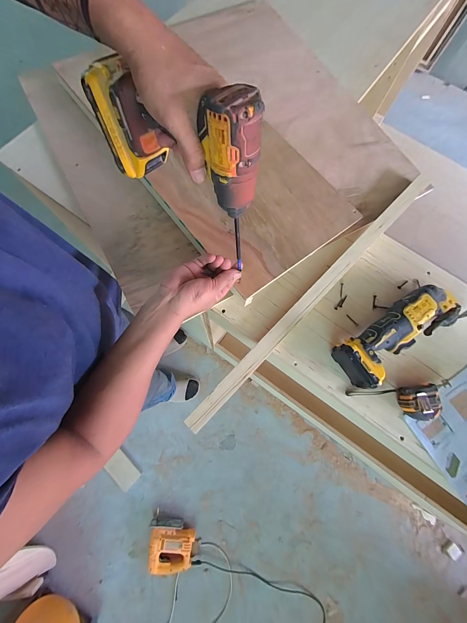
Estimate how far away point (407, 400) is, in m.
0.45
